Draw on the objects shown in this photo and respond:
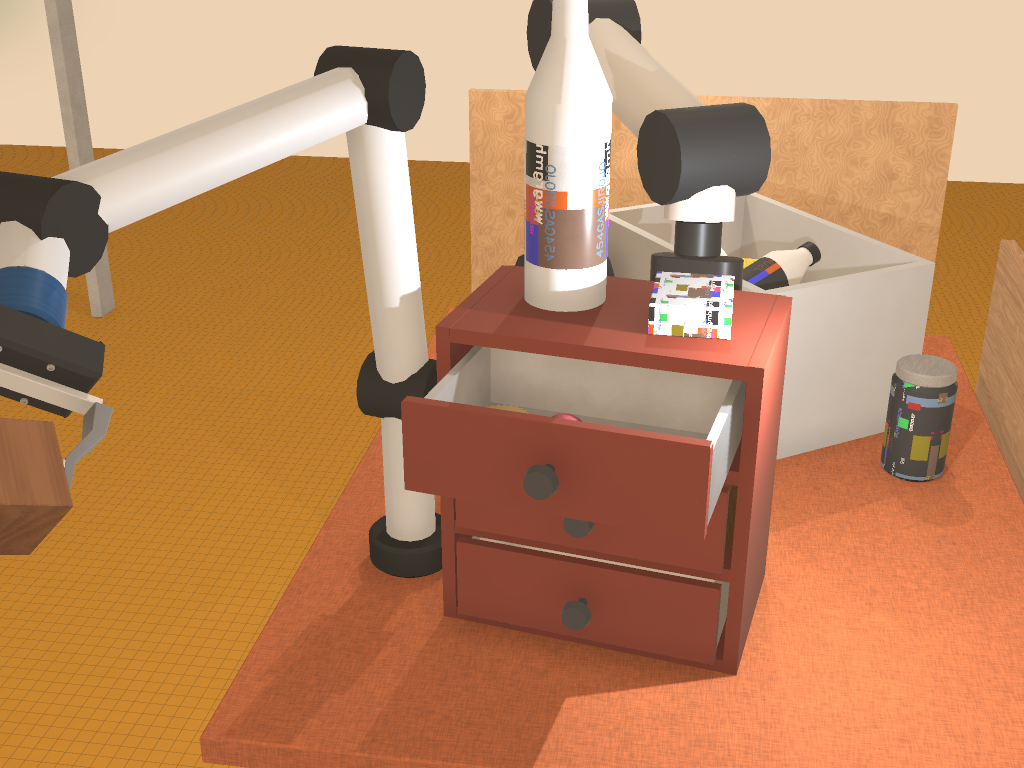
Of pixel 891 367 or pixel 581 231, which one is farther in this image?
pixel 891 367

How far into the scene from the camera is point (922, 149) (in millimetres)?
1993

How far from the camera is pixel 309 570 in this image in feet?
4.160

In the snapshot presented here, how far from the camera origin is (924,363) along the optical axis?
1.415 meters

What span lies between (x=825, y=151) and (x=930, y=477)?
2.517ft

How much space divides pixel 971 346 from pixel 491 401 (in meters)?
3.226

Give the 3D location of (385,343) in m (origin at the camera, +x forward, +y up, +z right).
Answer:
(1.158, 0.038, -0.120)

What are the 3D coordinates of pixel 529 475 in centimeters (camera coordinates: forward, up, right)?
(91.9, -6.9, 1.3)

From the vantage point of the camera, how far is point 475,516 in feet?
3.677

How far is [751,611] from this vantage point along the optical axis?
46.02 inches

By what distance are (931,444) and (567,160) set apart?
2.064 feet

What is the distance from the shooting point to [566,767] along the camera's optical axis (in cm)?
100.0

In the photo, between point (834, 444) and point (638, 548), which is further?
point (834, 444)

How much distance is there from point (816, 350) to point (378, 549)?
579 millimetres

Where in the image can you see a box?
(691, 305)

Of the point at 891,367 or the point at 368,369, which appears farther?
the point at 891,367

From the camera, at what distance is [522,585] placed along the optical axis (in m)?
1.134

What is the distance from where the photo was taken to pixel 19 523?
708mm
